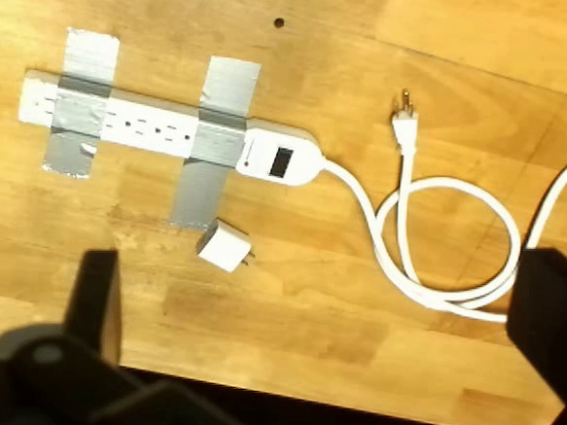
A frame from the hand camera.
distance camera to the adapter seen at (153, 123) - 68.3 cm
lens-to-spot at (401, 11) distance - 67.4 cm
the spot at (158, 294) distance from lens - 79.7 cm
